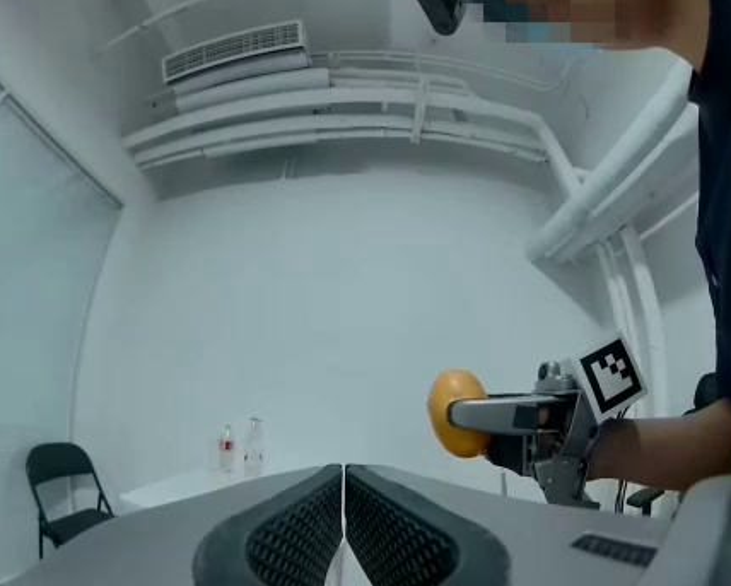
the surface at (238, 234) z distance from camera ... 1.7 metres
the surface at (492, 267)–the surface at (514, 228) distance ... 0.4 metres
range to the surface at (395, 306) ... 1.5 metres
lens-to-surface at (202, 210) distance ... 1.8 metres
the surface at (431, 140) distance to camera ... 2.1 metres
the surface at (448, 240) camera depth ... 1.7 metres
